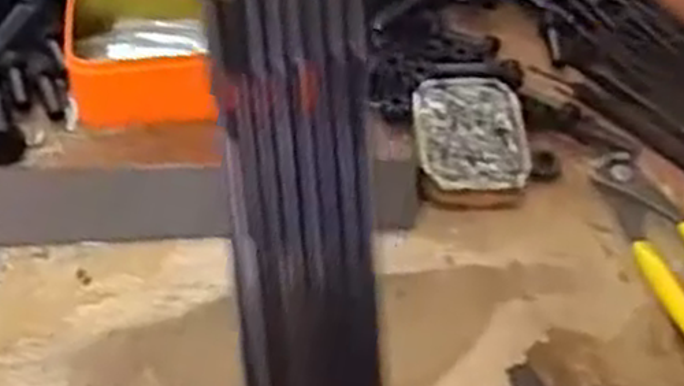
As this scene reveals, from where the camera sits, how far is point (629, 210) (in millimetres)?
576

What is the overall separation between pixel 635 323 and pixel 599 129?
13.3 cm

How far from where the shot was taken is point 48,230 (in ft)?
1.822

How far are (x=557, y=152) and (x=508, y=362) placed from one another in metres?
0.149

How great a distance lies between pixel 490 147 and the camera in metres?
0.586

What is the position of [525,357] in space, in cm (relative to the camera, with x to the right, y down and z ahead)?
(9.0, 8.0, 51.2)

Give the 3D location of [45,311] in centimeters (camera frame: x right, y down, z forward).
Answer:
(-14.4, 5.8, 52.6)

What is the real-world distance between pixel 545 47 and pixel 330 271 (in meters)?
0.445

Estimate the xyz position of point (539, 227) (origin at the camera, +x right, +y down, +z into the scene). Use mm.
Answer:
(108, 19, 569)

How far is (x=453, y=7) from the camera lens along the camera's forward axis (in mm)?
688

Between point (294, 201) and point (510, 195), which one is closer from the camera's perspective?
point (294, 201)

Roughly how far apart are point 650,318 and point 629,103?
0.501ft

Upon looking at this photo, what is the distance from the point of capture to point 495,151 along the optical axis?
58.3 centimetres

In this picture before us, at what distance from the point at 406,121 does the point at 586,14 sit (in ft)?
0.473

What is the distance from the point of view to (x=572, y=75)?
646 millimetres

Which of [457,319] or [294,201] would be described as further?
[457,319]

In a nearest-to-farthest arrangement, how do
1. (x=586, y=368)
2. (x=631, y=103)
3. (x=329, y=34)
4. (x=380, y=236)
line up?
(x=329, y=34)
(x=586, y=368)
(x=380, y=236)
(x=631, y=103)

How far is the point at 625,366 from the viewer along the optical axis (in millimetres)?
511

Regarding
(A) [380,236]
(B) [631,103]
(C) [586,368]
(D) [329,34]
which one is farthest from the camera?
(B) [631,103]

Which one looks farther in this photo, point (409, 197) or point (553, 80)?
point (553, 80)

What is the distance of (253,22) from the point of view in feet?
0.766

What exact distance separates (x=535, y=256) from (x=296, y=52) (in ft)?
1.129

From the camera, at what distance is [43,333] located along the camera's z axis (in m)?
0.519
